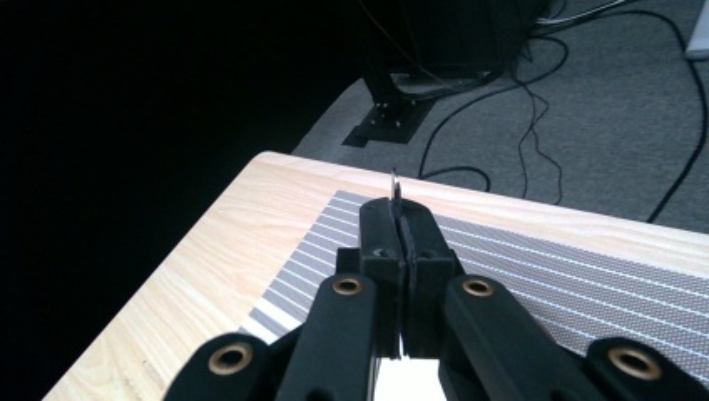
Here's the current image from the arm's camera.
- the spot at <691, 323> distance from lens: 22 centimetres
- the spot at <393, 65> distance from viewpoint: 159 centimetres
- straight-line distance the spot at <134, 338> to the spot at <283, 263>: 21 centimetres
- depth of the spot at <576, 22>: 150 centimetres
